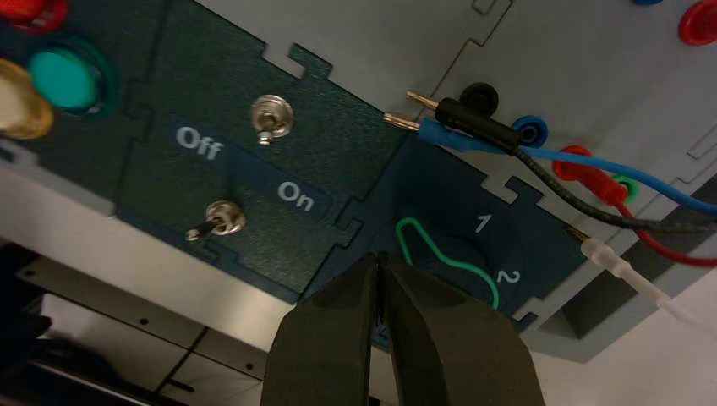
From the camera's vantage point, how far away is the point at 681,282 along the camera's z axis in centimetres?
15.9

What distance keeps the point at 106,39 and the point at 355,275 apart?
12.9 cm

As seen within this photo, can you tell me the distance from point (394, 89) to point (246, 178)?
2.88 inches

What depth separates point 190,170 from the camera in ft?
0.515

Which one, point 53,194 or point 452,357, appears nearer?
point 452,357

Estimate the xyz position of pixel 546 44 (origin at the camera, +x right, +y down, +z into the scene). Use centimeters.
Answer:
(6.6, -5.4, 12.4)

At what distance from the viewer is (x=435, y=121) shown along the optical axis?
0.444 feet

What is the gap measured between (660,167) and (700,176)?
1.6 centimetres

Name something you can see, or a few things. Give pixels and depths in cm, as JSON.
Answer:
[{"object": "knob", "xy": [451, 258], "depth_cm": 15.8}]

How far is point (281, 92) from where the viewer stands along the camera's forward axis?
0.139 metres

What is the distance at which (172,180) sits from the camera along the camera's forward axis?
0.160m

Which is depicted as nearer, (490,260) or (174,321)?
(490,260)

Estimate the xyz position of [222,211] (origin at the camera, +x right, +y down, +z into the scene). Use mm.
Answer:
(-60, 5, 161)

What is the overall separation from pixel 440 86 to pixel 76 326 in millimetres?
543

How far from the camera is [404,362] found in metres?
0.104

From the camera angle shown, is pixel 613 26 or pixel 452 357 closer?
pixel 452 357

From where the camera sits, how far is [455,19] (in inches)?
4.84

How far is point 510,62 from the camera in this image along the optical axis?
12.7 centimetres
